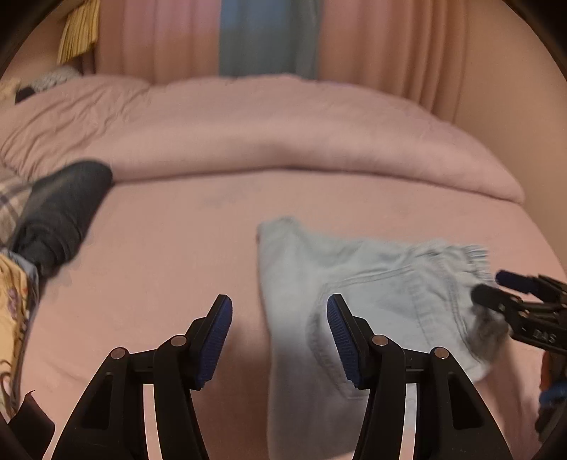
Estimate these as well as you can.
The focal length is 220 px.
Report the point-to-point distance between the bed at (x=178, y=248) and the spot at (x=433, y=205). ~0.408 m
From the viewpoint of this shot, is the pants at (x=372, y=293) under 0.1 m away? No.
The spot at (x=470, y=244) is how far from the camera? Somewhere near 0.251 m.
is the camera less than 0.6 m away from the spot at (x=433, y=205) Yes.
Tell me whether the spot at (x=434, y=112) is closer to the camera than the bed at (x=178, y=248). No.
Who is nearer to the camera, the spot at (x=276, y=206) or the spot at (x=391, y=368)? The spot at (x=391, y=368), it seems.
